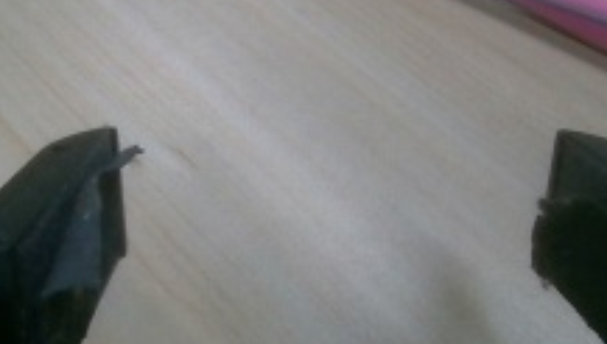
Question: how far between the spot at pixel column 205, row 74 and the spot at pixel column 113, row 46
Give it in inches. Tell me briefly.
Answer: Roughly 1.0 in in a straight line.

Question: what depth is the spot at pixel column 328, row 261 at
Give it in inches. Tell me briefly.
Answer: Around 5.2 in.

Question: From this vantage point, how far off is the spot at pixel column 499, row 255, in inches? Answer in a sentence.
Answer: The spot at pixel column 499, row 255 sits about 5.3 in away.

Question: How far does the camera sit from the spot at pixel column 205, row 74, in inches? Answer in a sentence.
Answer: I'd estimate 5.7 in.

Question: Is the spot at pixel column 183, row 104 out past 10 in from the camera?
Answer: no

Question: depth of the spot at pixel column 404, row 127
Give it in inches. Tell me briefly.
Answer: Looks like 5.7 in.

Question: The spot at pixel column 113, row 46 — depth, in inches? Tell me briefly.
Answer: Depth: 5.8 in.

